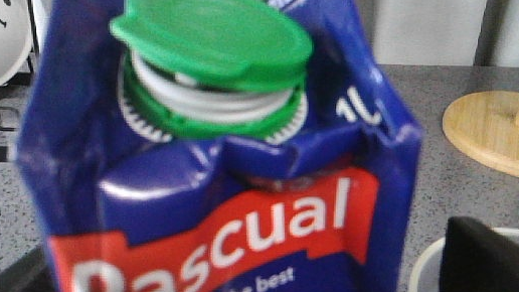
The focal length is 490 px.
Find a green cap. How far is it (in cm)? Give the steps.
Location: (219, 36)
Edges: (125, 10), (305, 64)
Apparent span = √((305 - 125)² + (64 - 10)²) = 188 px
True span ≈ 3.0 cm
Depth = focal length × true span / apparent span = 490 × 3.0 / 188 = 7.8 cm
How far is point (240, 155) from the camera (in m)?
0.070
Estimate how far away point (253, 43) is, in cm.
7.7
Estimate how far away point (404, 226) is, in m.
0.078
